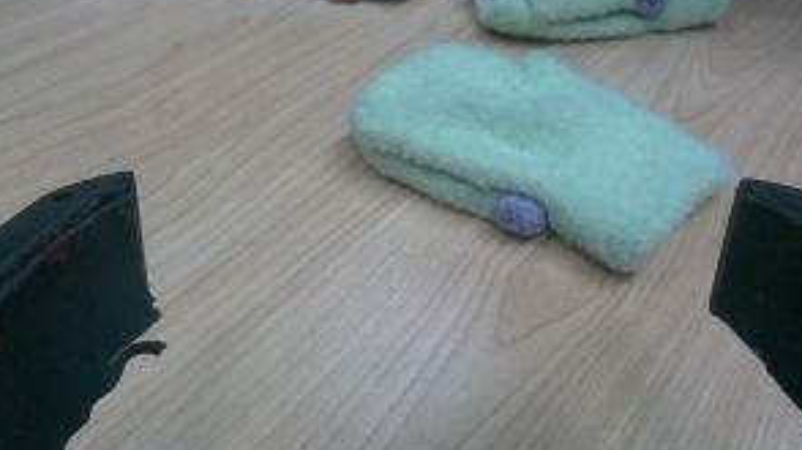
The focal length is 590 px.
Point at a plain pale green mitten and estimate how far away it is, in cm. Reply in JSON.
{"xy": [527, 145], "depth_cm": 18.8}
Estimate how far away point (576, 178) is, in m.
0.174
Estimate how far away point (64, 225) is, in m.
0.072
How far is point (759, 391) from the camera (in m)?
0.138
